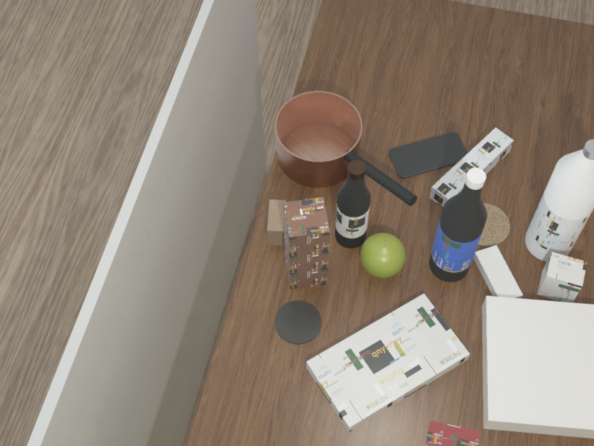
1. Check whether the distance from the camera to the box near (275,223) exceeds 400 centimetres. True or false?
False
2. Check whether the distance from the camera to the bottle near (459,230) exceeds 320 centimetres. True or false?
False
3. Check whether the distance from the camera to the point at (297,278) exceeds 400 centimetres. True or false?
False
4. Check whether the distance from the camera to the coaster near (298,322) exceeds 100 centimetres. True or false?
True
